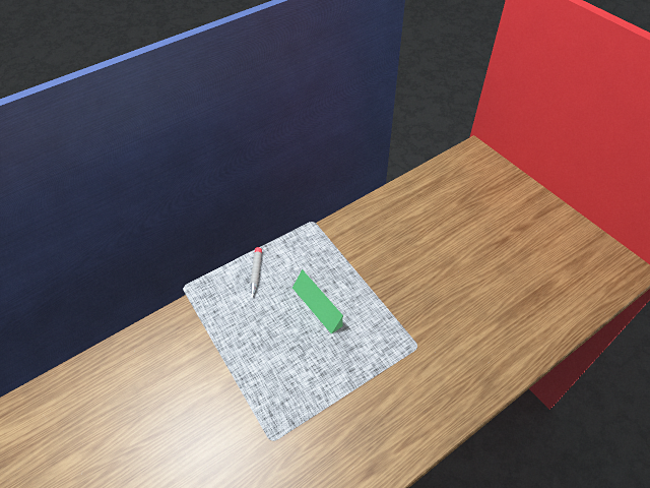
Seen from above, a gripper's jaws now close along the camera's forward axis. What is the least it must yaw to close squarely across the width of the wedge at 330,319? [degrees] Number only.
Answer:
53
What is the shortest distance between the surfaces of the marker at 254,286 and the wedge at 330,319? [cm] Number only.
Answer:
7.1
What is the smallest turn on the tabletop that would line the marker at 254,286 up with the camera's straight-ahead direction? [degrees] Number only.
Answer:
3
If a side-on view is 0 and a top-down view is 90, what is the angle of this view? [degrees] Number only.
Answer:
52
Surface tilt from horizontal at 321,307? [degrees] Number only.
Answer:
56
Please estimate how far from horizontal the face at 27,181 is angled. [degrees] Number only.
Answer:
90
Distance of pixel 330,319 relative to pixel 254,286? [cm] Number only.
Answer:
17.5
